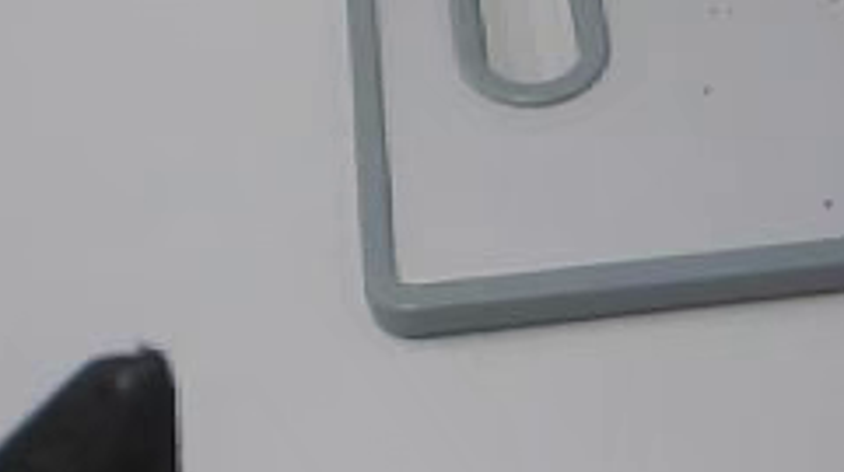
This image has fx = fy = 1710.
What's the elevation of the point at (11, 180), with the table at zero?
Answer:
About 0.0 in.
